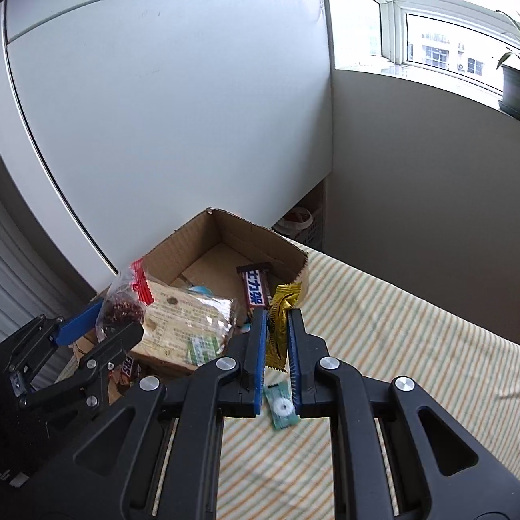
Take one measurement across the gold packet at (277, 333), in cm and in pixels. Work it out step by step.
Actual span ≈ 4.6 cm
Opposite edges: (271, 368), (287, 283)
Span in the image = sqrt((287 - 271)^2 + (368 - 283)^2) = 86 px
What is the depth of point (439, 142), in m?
0.44
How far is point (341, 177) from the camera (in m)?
0.70
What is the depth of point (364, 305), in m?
0.27
